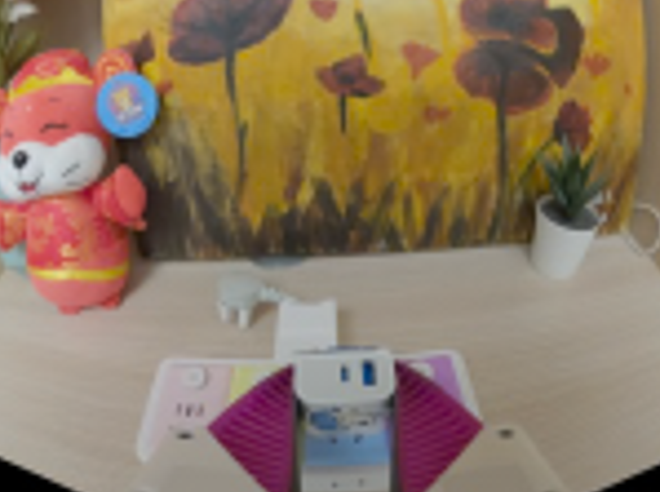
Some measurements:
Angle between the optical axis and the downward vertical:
52 deg
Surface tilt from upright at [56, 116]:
27 deg
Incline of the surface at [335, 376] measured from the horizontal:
9 deg
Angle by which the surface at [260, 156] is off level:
79 deg
